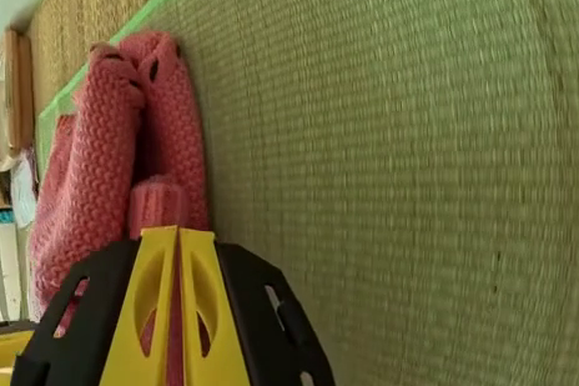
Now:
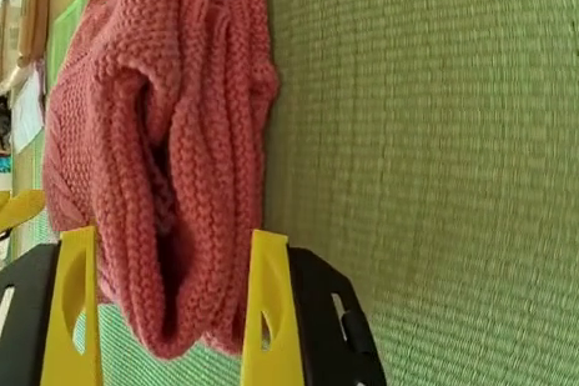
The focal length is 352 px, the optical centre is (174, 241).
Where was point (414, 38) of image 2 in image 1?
[333, 242]
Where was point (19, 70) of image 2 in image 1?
[11, 159]
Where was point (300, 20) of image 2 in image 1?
[235, 196]
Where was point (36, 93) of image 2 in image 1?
[30, 181]
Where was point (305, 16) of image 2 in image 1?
[239, 193]
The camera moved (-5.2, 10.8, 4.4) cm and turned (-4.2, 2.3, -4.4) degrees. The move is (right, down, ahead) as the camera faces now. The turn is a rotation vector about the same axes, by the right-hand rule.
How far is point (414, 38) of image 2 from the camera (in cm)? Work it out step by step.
Same point in image 1: (333, 242)
Lens distortion: too large to triangulate
Depth by eye ≈ 15.3 cm
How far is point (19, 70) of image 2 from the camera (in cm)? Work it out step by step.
Same point in image 1: (11, 159)
Lens distortion: too large to triangulate
Depth by eye ≈ 71.8 cm
